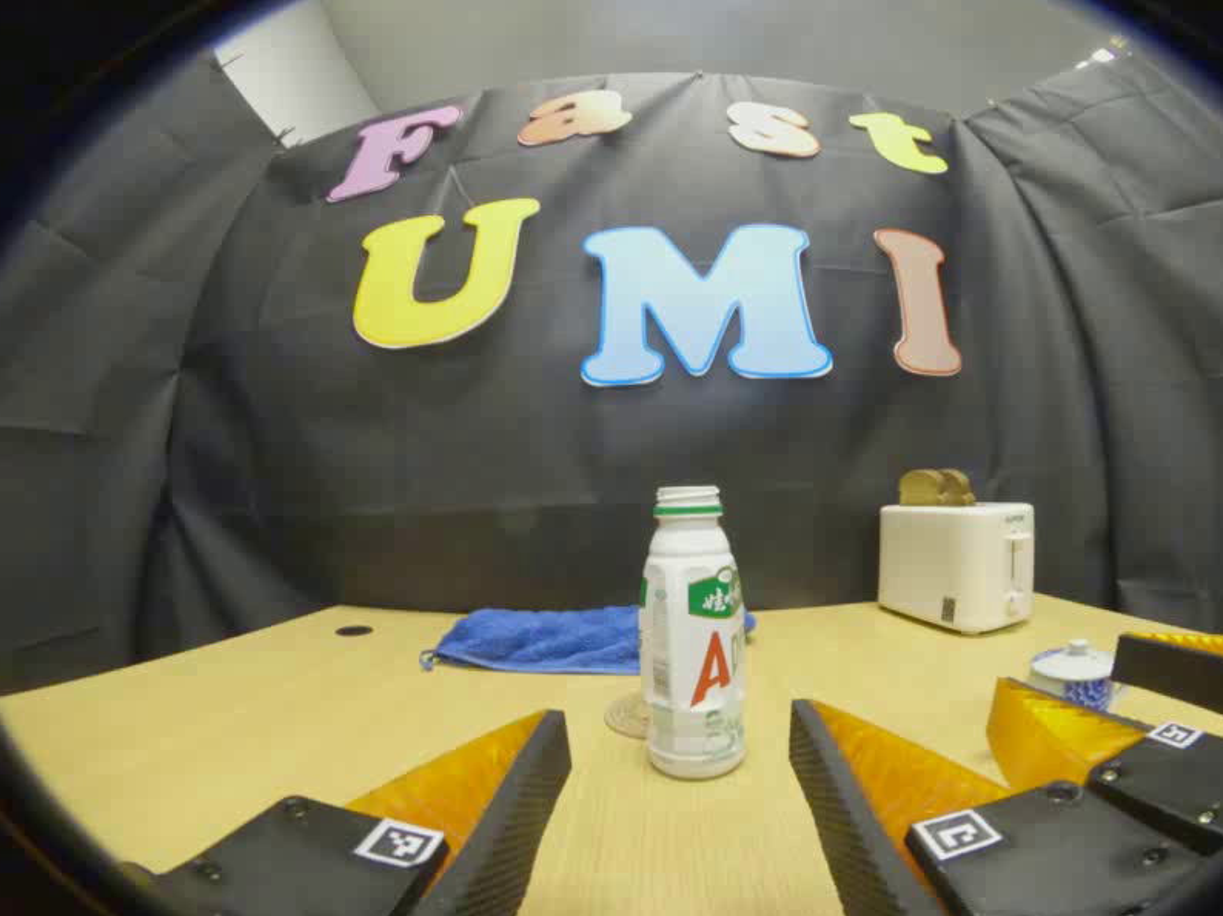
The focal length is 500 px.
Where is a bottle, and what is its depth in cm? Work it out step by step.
Position in the image: (692, 638)
Edge pixels: (639, 632), (746, 632)
Size in the image = 746 - 639 = 107 px
Real size ≈ 6.0 cm
Depth = focal length * real size / size in the image = 500 * 6.0 / 107 = 28.0 cm
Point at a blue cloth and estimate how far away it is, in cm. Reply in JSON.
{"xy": [542, 638], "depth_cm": 51.7}
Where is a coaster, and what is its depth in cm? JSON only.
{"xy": [626, 716], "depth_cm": 37.3}
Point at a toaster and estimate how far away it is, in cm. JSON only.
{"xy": [957, 564], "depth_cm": 52.2}
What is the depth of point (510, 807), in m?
0.085
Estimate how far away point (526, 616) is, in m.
0.589
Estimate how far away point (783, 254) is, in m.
0.690
